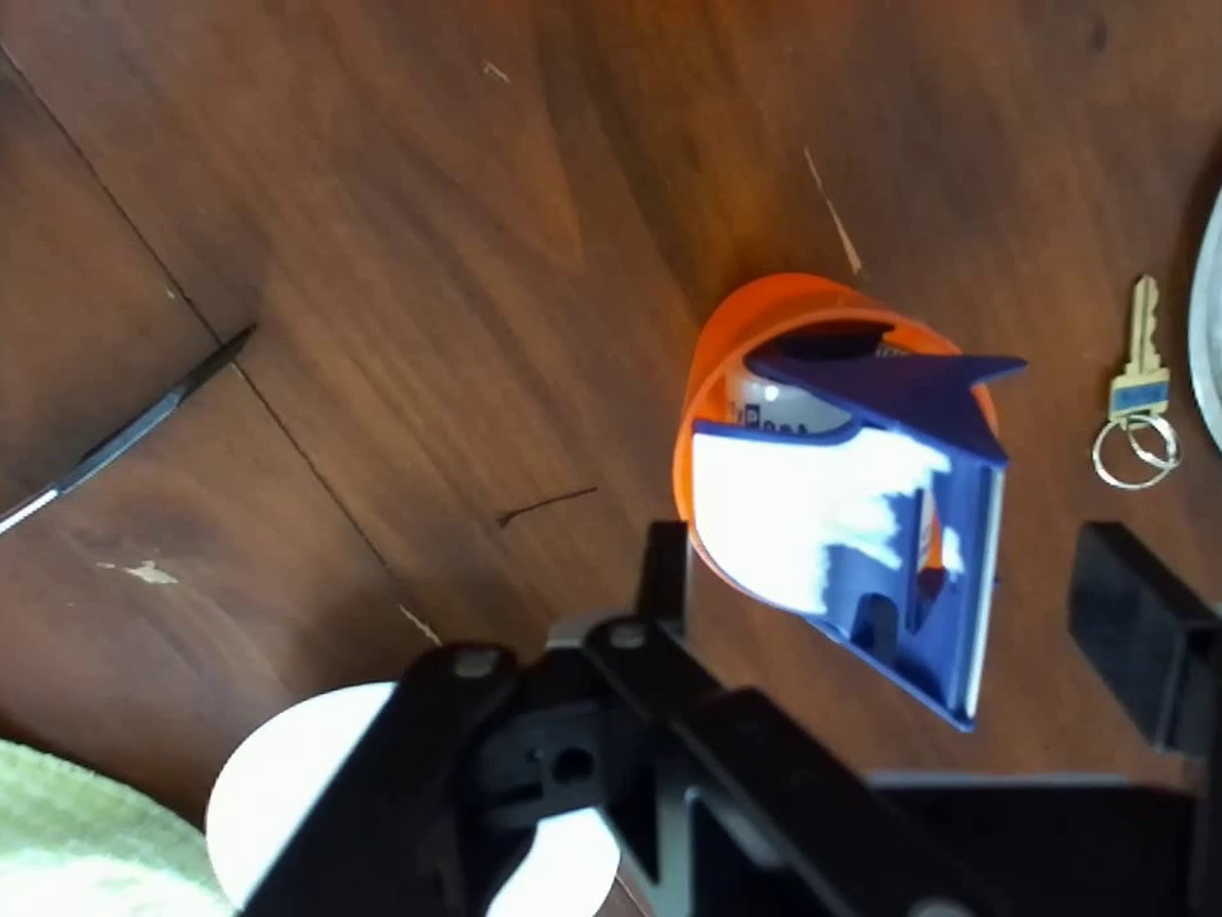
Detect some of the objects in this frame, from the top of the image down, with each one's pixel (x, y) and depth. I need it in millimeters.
- orange cup: [768, 308], 225 mm
- blue plastic object: [924, 631], 180 mm
- white plate: [265, 790], 307 mm

